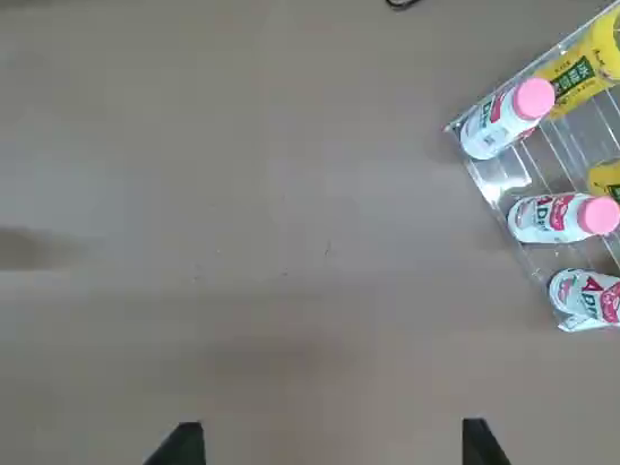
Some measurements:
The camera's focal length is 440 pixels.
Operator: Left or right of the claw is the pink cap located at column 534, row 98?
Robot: Right.
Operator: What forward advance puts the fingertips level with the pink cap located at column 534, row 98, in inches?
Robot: 12.3 inches.
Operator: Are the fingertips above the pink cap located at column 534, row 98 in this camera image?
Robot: No.
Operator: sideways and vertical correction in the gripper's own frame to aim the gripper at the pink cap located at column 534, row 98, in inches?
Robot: Right: 7.2 inches / up: 7.7 inches.
